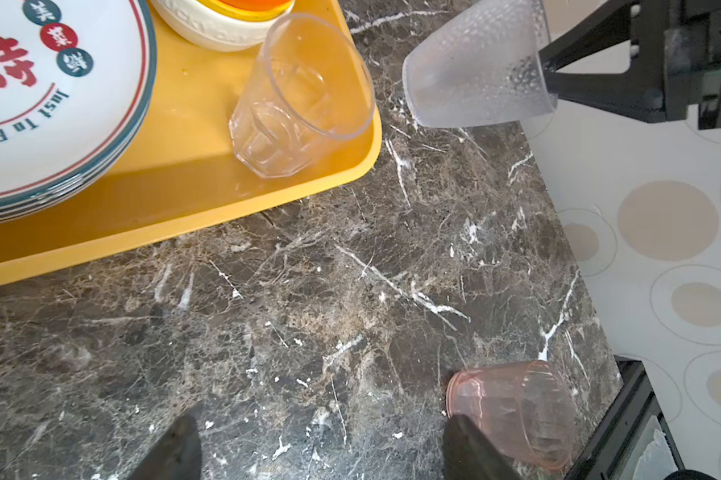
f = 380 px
Euclidean distance, fingertips → the translucent cup at pixel x=514, y=400?
about 0.259 m
